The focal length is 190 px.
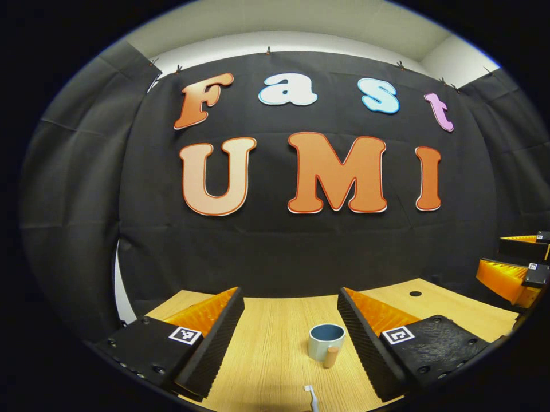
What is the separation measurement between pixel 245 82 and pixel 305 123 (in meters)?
0.34

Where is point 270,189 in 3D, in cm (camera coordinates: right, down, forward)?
(-1.6, -5.8, 56.9)

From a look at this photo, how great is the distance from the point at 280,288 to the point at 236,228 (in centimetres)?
27.3

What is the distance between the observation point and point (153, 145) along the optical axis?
59.3 cm

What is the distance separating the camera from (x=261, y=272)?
1.866 ft

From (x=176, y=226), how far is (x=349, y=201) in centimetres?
59.8

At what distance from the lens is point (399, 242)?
53.6 centimetres

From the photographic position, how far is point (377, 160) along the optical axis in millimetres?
541

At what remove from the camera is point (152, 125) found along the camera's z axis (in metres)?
0.59

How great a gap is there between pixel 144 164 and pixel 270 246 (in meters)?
0.62

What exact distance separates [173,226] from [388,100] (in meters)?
1.02

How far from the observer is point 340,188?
0.55m

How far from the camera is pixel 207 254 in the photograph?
58.1cm

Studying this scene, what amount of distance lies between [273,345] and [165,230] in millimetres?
558

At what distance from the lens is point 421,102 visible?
52.4 centimetres

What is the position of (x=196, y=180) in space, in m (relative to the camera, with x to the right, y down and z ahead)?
(-0.269, -0.099, 0.580)

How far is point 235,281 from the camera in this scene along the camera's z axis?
57.3 cm

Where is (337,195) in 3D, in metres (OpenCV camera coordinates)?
(0.193, -0.036, 0.547)
